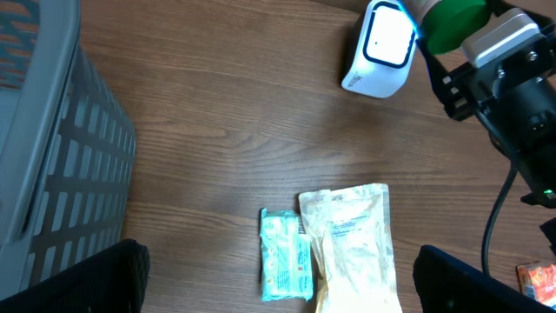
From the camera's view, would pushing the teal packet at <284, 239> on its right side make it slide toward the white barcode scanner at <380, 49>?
no
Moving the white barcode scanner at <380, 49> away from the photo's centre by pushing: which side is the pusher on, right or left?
left
